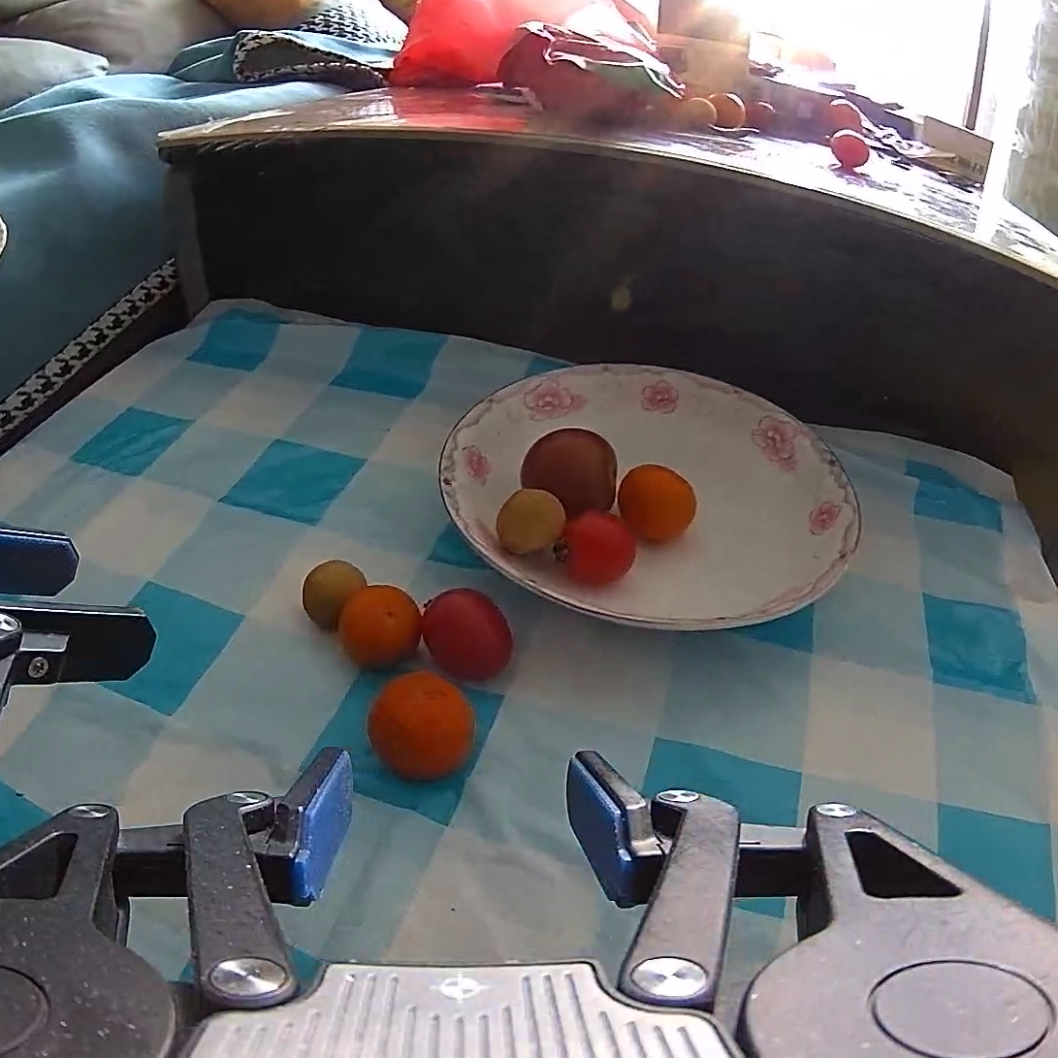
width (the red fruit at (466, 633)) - 1 inch
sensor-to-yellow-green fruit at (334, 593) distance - 11 inches
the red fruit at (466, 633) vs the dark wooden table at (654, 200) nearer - the red fruit
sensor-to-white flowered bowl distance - 12 inches
